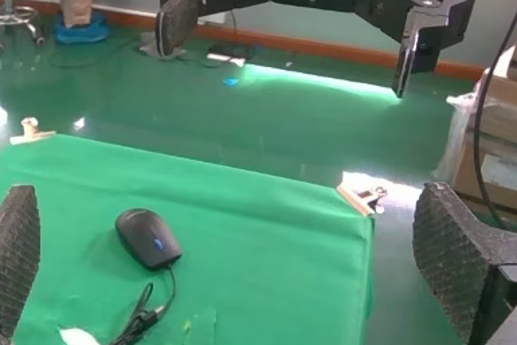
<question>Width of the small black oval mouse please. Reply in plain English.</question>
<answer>61 millimeters</answer>
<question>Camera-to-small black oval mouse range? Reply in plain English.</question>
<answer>Depth: 744 millimeters.</answer>
